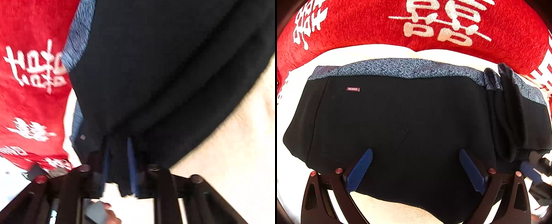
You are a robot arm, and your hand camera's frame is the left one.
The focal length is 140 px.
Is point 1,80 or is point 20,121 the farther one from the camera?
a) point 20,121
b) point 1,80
a) point 20,121
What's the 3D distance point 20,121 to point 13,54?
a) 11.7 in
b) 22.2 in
a) 11.7 in
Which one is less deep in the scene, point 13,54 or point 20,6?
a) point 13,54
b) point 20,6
b) point 20,6
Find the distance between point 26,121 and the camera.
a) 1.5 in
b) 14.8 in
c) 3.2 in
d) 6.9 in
b) 14.8 in
